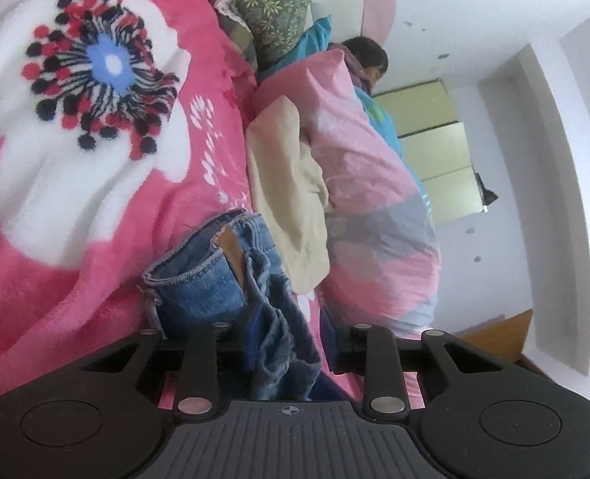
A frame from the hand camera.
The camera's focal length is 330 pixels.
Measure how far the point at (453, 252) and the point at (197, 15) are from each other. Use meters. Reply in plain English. The straight-line distance between the point at (453, 252) and the point at (197, 15) is 2.75m.
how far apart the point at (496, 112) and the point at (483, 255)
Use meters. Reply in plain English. As the crow flies, the point at (496, 112) to the point at (483, 255) is 1.30m.
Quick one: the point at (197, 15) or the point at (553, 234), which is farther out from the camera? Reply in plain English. In this photo, of the point at (553, 234) and the point at (197, 15), the more distant one is the point at (553, 234).
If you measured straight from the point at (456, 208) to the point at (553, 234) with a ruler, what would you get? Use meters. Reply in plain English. Measured point to point, the point at (456, 208) and the point at (553, 234) are 1.25m apart.
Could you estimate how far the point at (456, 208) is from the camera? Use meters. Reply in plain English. The point at (456, 208) is at a depth of 2.20m.
